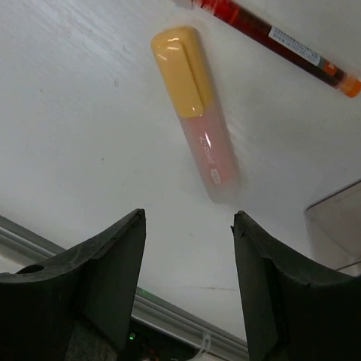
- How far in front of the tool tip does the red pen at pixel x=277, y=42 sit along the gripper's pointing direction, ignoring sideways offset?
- 63 mm ahead.
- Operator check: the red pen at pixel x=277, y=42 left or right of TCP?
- That's right.
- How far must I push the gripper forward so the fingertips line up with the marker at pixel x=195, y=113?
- The marker at pixel x=195, y=113 is 54 mm ahead.
